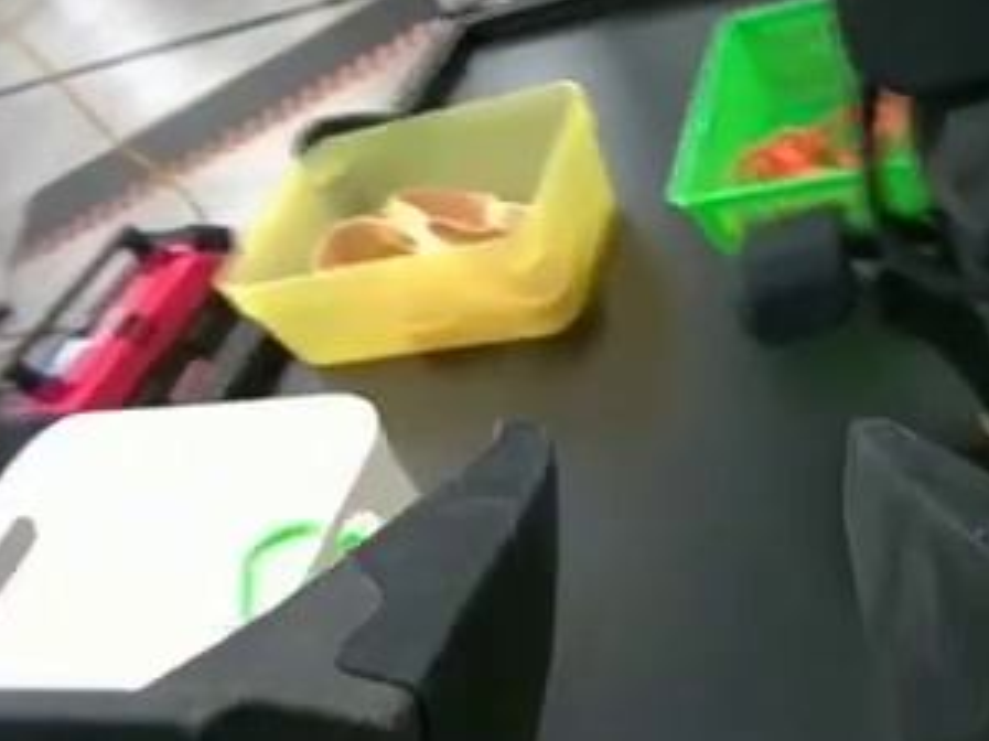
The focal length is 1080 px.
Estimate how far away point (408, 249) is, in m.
0.58
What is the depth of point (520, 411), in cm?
48.7
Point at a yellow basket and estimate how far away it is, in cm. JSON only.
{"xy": [501, 289], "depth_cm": 50.0}
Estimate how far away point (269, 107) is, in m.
3.20
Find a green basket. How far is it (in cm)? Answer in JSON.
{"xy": [778, 84], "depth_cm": 56.0}
